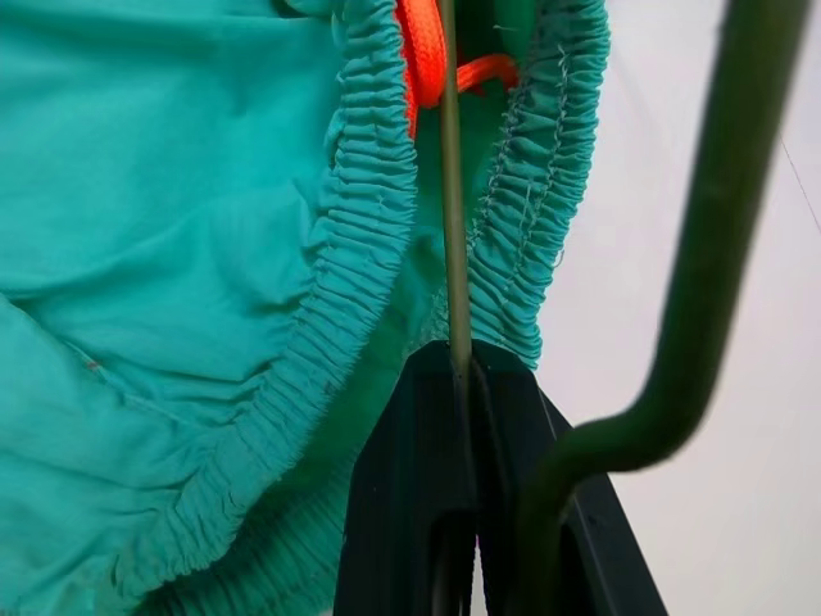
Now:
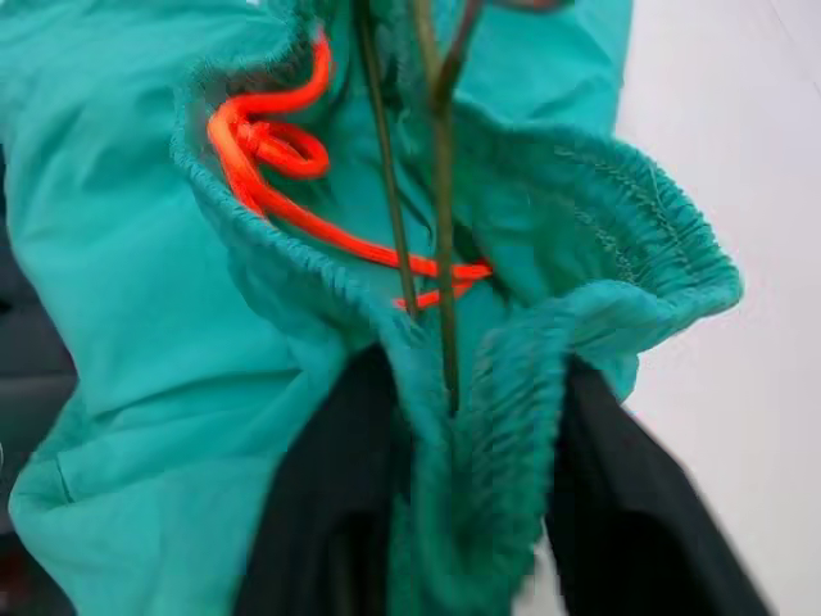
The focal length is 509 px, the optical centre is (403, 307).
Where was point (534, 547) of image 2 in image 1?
on the gripper
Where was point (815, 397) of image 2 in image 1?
[785, 456]
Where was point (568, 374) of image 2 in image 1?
on the gripper
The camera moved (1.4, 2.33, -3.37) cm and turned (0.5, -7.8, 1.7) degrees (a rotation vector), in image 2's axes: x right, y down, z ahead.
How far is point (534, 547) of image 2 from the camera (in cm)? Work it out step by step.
Match in image 1: it moves with the camera, so can't triangulate
Depth: about 6.1 cm
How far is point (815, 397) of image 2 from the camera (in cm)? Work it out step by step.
Match in image 1: (785, 456)
Lens distortion: small
Corrected for the turn = (785, 456) rotated by (-0.5, 7.8, -1.7) degrees = (913, 466)
Disparity in x = 913 - 815 = 98 px
Pixels from centre = 913 - 403 = 510 px
Depth = (focal length * move right - pixels from centre * move ahead) / disparity = (509 * 1.4 - 510 * (-3.37)) / 98 = (712.6 - (-1718.7)) / 98 = 2431.3 / 98 = 24.8 cm
